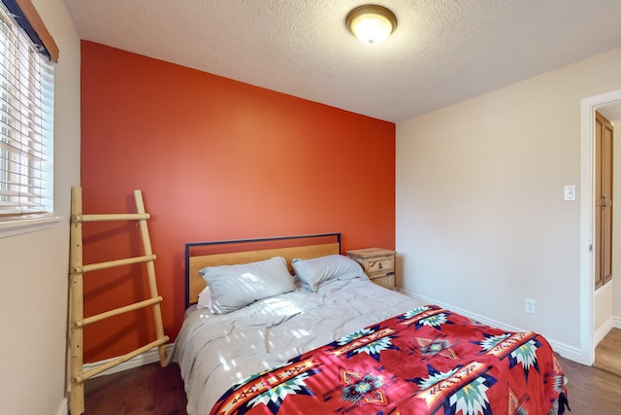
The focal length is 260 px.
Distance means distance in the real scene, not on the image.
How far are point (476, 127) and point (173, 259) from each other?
3.23 meters

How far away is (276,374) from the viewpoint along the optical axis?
1146 millimetres

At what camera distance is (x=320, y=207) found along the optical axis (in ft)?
9.91

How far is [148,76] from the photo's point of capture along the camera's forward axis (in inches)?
82.1

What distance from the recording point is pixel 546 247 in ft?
7.55

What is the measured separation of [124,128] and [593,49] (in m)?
3.56

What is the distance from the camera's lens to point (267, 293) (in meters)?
2.08

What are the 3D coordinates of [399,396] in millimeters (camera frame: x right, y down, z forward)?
(345, 731, 1014)

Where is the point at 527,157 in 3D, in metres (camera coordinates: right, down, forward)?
(2.00, -0.46, 2.41)

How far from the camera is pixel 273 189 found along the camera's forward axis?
2.68 metres

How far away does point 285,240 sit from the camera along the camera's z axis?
2762 millimetres

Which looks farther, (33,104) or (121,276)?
(121,276)

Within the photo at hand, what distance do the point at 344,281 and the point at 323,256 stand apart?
0.50 m

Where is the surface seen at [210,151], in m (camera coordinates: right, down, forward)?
(-0.90, -0.50, 2.33)

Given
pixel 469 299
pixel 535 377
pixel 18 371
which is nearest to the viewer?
pixel 18 371

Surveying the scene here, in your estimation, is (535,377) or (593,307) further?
(593,307)

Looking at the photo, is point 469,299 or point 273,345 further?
point 469,299

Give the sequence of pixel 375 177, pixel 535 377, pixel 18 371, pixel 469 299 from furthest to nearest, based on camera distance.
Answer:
pixel 375 177 → pixel 469 299 → pixel 535 377 → pixel 18 371

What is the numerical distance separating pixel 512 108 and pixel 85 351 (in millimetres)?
4105

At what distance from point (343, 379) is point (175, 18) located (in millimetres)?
2234

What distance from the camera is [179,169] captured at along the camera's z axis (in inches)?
86.7

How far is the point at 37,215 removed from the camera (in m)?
1.27

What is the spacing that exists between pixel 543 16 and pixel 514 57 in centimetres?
48
